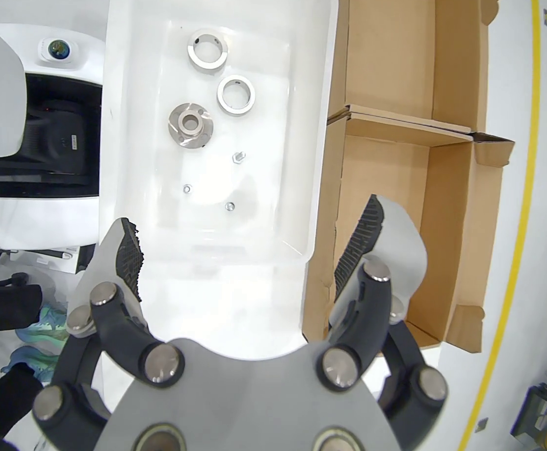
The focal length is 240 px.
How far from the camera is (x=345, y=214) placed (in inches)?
14.54

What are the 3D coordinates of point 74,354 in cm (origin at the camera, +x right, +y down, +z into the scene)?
(-6.2, 4.1, 6.9)

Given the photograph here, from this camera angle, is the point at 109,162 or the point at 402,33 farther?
the point at 402,33

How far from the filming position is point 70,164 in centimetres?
58.6

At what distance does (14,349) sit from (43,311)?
0.750 ft

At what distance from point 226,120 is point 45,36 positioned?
56.3cm

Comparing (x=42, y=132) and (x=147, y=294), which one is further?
(x=42, y=132)

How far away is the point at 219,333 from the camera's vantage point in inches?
13.80

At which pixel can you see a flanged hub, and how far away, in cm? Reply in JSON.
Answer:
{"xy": [191, 126], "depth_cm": 27.4}

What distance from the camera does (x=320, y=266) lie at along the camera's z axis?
1.091 ft

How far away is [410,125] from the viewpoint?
302 mm

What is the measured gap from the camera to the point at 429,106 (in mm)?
382

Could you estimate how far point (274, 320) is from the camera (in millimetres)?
370

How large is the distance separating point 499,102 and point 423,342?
5.790 ft

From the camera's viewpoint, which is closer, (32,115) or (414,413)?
(414,413)

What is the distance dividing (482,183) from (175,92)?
607mm

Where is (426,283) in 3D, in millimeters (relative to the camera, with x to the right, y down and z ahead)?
(252, 97, 410)

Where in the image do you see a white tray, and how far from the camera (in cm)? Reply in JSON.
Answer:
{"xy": [316, 149], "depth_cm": 24.4}

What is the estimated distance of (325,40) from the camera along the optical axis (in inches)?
8.97
